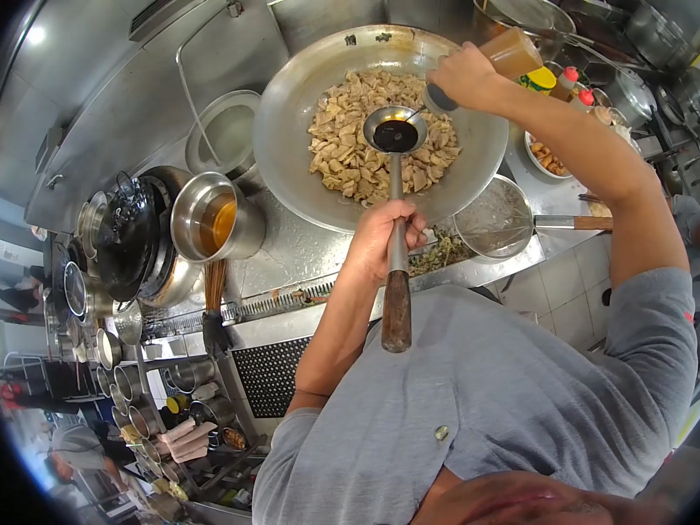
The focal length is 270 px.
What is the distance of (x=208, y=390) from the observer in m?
1.222

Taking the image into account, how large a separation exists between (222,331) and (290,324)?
0.224m

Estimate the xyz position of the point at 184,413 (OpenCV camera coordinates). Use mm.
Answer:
(-908, 838, 1088)

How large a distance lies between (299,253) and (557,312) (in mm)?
1498

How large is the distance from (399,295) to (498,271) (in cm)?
48.3

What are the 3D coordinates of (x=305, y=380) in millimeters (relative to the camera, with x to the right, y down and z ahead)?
(-67, 173, 364)

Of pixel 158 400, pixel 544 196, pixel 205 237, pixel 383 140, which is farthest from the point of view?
pixel 158 400

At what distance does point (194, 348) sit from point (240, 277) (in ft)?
1.008

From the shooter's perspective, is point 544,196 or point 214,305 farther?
point 214,305

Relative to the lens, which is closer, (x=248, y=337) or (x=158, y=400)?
(x=248, y=337)

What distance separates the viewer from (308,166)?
60.2 centimetres

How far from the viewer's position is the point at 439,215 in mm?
447

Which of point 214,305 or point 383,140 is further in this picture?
point 214,305

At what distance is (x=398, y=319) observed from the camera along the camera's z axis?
0.791ft

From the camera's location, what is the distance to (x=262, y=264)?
0.805 m

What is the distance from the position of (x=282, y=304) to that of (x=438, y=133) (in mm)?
634

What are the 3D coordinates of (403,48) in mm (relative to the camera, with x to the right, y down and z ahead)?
(127, -547, 521)

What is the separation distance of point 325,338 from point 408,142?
1.360ft

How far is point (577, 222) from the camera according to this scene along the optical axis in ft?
1.698

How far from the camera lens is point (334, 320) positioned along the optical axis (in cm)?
35.1

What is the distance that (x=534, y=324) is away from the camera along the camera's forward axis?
0.775 ft

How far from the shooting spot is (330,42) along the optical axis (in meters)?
0.519

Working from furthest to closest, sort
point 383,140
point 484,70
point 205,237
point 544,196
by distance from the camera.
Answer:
1. point 205,237
2. point 544,196
3. point 383,140
4. point 484,70
